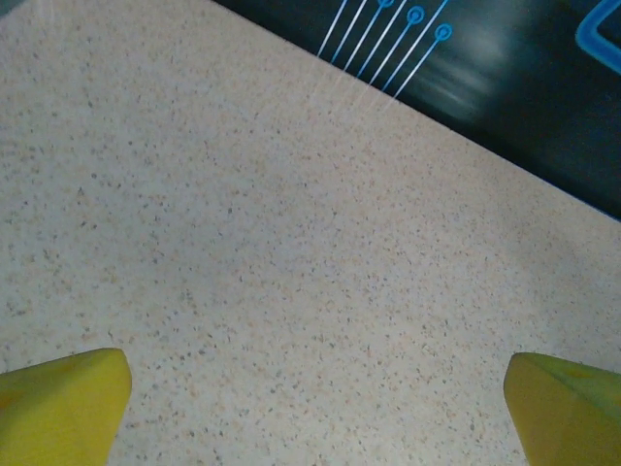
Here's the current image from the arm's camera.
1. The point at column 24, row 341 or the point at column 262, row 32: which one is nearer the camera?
I'd say the point at column 24, row 341.
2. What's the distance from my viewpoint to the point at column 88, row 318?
Roughly 22.7cm from the viewpoint.
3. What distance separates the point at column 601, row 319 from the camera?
About 42.9cm from the camera.
